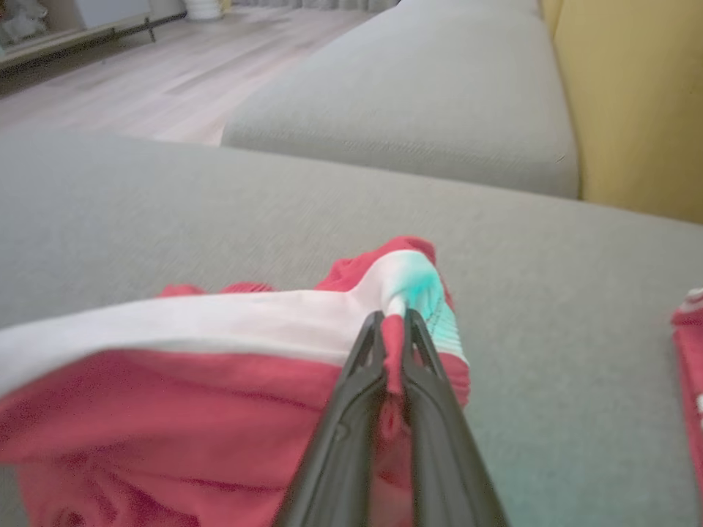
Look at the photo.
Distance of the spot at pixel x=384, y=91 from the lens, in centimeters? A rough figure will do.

59 centimeters

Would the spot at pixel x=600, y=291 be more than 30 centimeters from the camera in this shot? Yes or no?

no

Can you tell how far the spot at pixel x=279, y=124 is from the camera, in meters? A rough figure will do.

0.57 meters

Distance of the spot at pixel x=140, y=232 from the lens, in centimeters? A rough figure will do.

30 centimeters

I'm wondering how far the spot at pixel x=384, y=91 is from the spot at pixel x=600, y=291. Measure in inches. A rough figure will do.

19 inches

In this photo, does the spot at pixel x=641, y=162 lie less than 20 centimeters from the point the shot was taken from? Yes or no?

no

